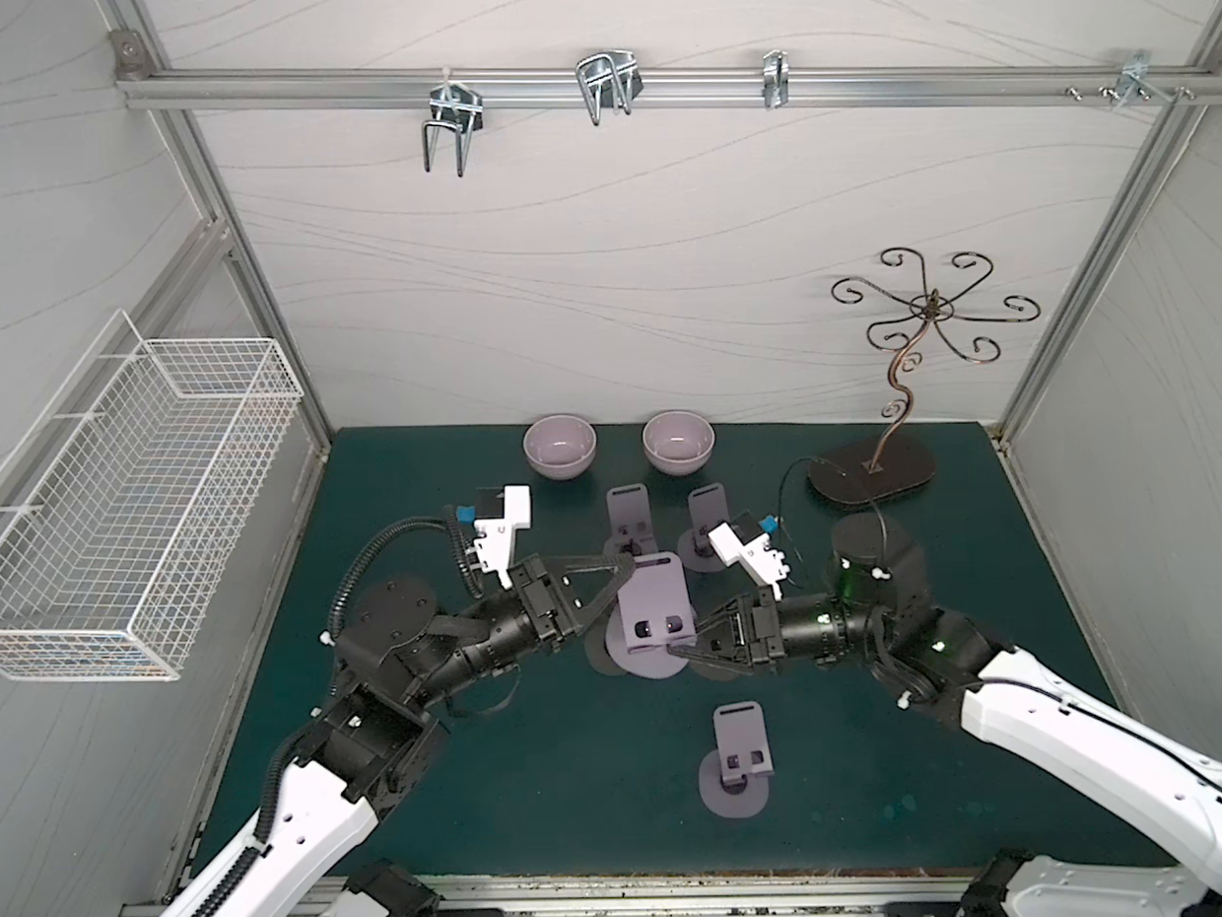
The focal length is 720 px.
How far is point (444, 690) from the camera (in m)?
0.561
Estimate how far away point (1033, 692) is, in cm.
52.1
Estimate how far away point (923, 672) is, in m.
0.562
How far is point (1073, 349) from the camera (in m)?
1.113
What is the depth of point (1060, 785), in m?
0.516
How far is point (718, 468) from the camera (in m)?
1.171
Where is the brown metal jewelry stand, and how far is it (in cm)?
(857, 473), 116.5 cm
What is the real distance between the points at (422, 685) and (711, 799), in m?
0.465
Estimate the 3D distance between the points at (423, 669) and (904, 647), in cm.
37.5
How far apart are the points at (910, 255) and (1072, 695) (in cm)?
70.2
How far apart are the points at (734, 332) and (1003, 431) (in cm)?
52.1
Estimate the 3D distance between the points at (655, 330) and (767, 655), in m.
0.681
